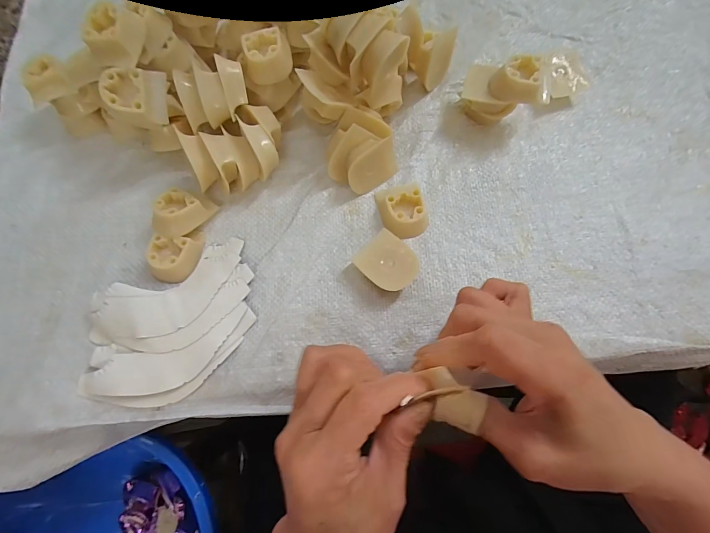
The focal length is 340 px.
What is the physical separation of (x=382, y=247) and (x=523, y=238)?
0.119 meters

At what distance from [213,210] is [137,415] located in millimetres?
165

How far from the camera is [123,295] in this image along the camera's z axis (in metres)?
0.251

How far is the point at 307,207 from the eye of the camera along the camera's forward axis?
11.31 inches

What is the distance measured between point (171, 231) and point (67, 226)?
0.329 ft

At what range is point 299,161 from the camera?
0.306 m

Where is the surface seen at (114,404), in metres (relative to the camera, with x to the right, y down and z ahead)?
(-0.172, 0.099, 0.242)

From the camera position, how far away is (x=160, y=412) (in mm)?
248

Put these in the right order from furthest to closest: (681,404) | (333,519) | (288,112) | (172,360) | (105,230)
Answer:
(681,404)
(288,112)
(105,230)
(172,360)
(333,519)

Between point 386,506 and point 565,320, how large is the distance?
190mm

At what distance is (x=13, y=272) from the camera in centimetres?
27.1

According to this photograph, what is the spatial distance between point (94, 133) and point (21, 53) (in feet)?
0.414

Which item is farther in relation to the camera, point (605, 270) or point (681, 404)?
point (681, 404)

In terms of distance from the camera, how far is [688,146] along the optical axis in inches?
11.71

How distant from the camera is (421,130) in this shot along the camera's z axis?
30.9 cm

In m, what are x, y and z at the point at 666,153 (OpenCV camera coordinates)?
(0.272, -0.099, 0.296)

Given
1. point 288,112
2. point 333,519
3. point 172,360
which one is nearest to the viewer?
point 333,519

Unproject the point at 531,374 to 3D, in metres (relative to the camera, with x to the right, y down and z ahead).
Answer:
(0.075, 0.046, 0.145)

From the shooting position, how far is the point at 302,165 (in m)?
0.305

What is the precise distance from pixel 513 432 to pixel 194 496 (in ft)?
0.952

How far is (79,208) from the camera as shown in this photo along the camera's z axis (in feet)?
0.959

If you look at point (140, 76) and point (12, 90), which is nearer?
point (140, 76)

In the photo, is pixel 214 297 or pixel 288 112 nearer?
pixel 214 297
